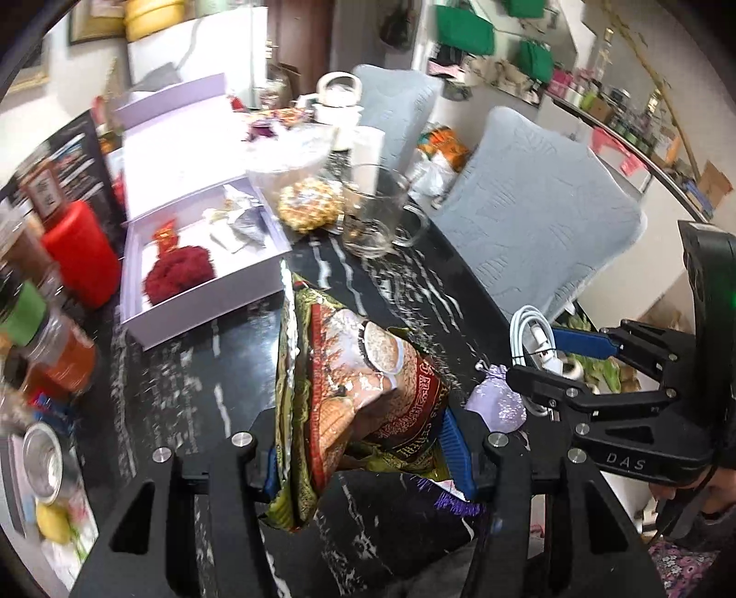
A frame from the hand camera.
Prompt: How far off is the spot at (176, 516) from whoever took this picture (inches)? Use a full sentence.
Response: From the lens, the spot at (176, 516) is about 1.8 inches away.

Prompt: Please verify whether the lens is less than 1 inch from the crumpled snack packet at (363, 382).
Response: No.

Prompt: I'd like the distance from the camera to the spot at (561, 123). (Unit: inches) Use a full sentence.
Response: Seen from the camera, the spot at (561, 123) lies at a depth of 39.6 inches.

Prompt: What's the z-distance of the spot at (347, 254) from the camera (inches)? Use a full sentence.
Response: The range from the camera to the spot at (347, 254) is 15.5 inches.

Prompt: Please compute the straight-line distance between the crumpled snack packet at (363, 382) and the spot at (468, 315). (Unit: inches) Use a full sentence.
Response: The straight-line distance between the crumpled snack packet at (363, 382) and the spot at (468, 315) is 12.2 inches.

